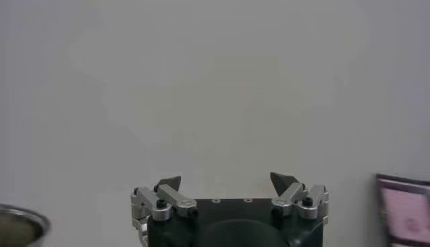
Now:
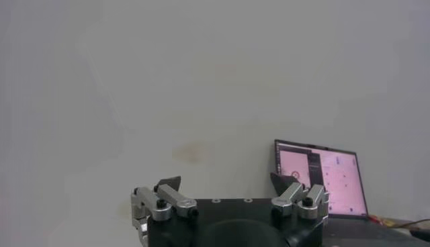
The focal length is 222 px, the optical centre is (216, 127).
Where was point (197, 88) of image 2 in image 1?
[274, 114]
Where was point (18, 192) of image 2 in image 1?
[101, 219]
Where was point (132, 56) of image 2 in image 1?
[205, 83]
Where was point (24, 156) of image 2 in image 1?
[108, 185]
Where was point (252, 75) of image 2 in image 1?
[340, 95]
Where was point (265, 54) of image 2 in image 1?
[355, 70]
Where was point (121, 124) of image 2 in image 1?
[194, 154]
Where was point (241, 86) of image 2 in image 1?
[327, 109]
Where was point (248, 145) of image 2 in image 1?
[339, 179]
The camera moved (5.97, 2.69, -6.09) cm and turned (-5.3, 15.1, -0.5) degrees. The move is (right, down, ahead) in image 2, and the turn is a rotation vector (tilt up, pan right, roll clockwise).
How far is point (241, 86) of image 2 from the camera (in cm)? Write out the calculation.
In image 1: (327, 109)
Lens distortion: small
With the camera's turn undone = (327, 109) rotated by (5.3, -15.1, 0.5) degrees = (262, 91)
Shift in x = 262 - 241 = 21 px
Pixels from centre = 262 - 216 = 46 px
Depth = (focal length * move right - pixels from centre * move ahead) / shift = (222 * 5.97 - 46 * (-6.09)) / 21 = (1325.34 - (-280.14)) / 21 = 1605.48 / 21 = 76.5 cm
